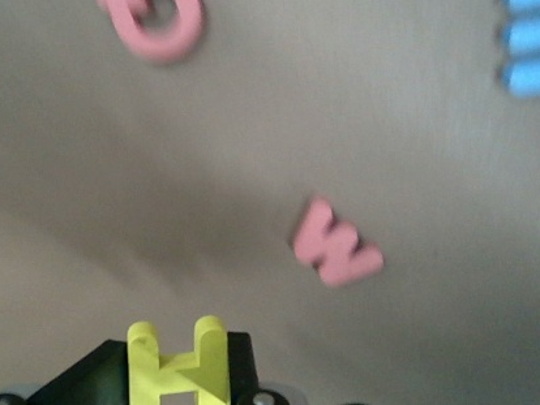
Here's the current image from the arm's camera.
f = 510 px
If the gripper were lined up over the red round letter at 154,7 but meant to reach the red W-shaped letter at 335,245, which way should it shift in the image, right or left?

Right.

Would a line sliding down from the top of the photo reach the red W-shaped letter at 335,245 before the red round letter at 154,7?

No.

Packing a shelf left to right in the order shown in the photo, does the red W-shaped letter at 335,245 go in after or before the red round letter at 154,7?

After.

